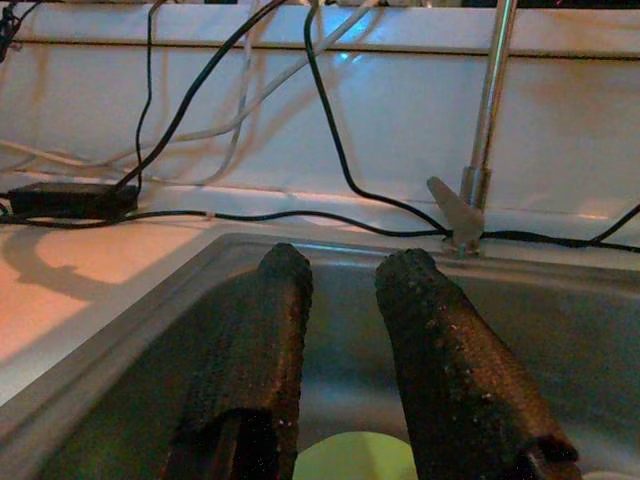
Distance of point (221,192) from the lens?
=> 46.6 cm
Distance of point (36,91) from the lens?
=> 46.7 cm
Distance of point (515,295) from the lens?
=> 35.1 cm
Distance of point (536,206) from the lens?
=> 41.9 cm
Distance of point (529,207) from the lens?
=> 42.1 cm
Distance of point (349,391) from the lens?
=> 39.2 cm
